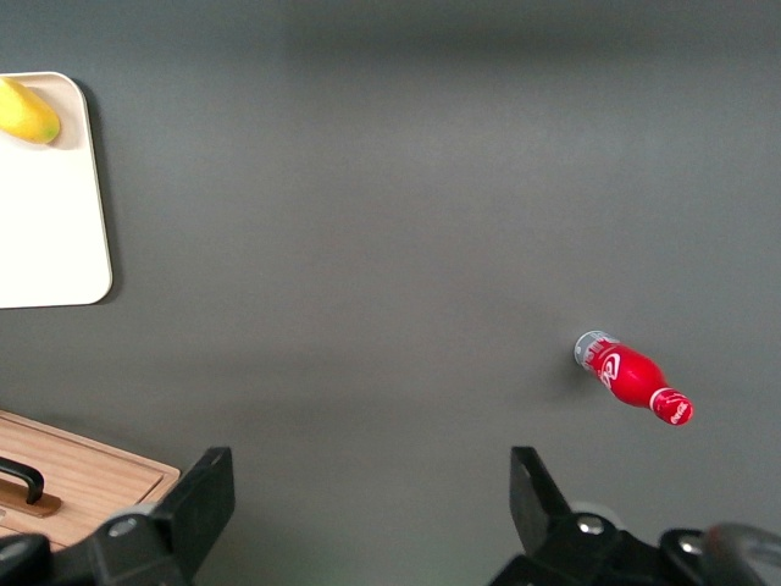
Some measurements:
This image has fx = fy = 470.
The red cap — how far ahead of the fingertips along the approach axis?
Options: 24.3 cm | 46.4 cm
24.3 cm
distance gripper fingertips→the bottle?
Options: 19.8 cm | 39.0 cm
39.0 cm
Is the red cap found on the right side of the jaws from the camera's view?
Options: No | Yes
Yes
